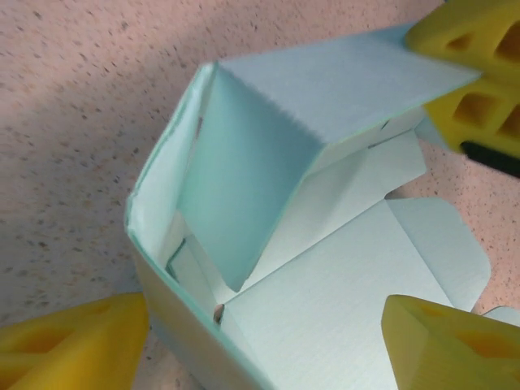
Operator: How far apart are the fingertips and the paper box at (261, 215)?
1. 1.5in 2. 3.1in
Robot: 1. 1.5in
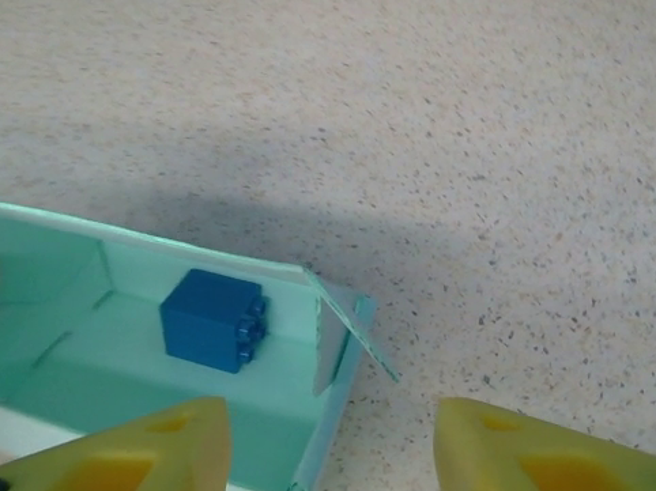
Operator: How far apart are the fingertips and the box at (68, 362)?
1. 5.1in 2. 8.6in
Robot: 2. 8.6in
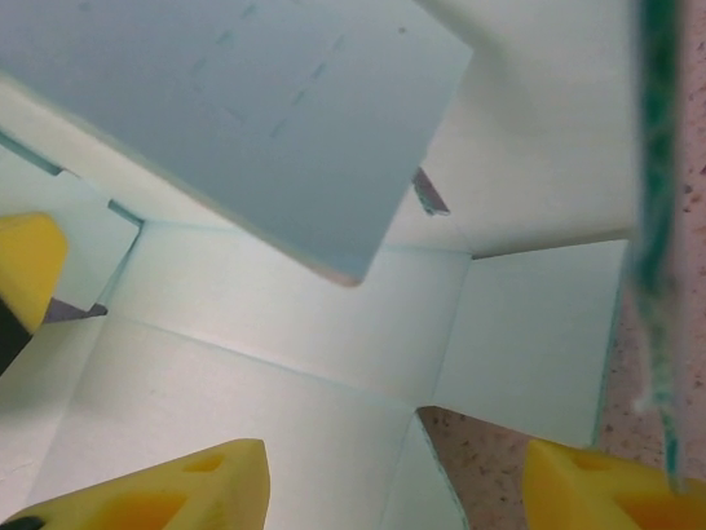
Operator: How far apart are the fingertips and the paper box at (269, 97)?
1. 4.7in 2. 8.6in 3. 2.6in
Robot: 3. 2.6in
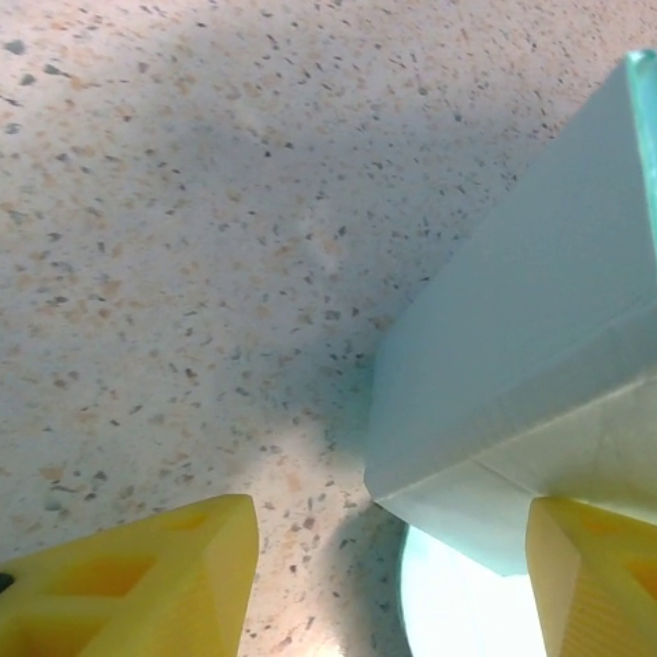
Operator: How far apart are the fingertips and the paper box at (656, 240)?
1. 2.5in 2. 4.9in
Robot: 1. 2.5in
